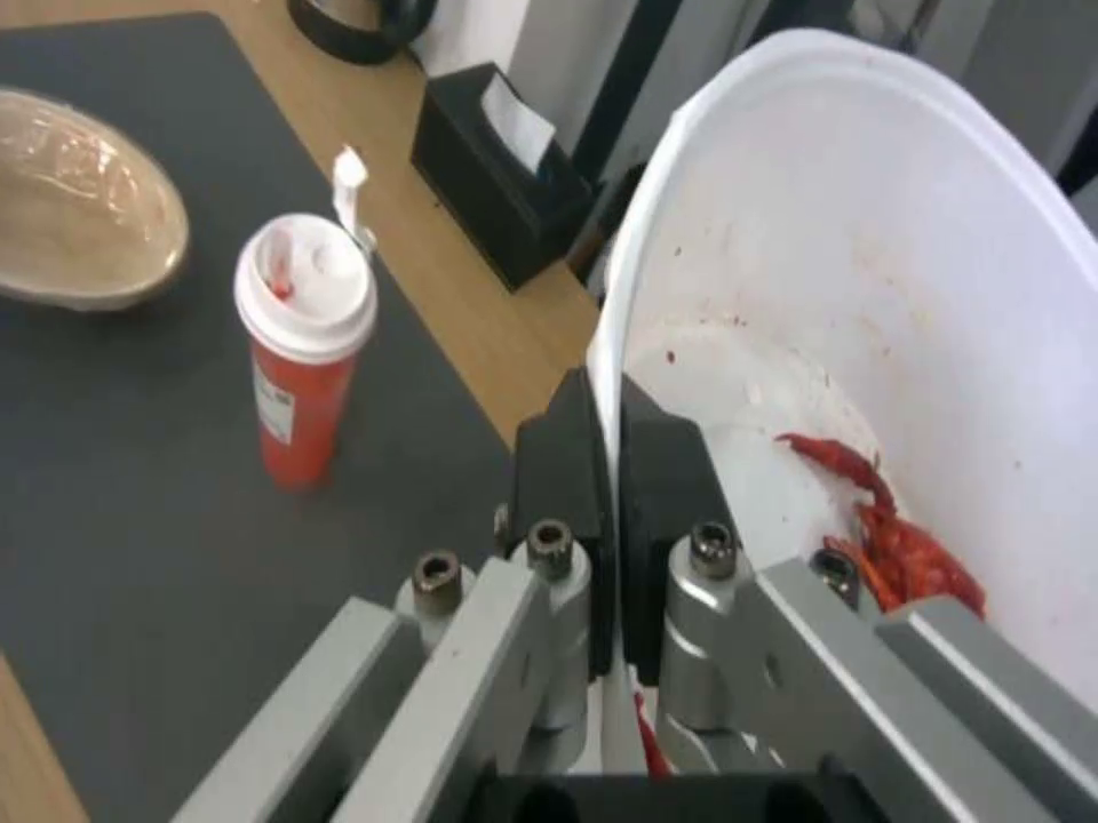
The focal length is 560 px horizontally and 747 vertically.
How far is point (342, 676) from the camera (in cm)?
7.0
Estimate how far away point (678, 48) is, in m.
0.956
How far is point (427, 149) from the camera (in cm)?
70.8
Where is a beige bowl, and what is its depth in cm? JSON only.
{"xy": [81, 241], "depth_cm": 47.8}
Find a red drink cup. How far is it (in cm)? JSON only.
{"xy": [301, 354], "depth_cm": 35.8}
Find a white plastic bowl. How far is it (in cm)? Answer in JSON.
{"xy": [915, 252], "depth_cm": 19.2}
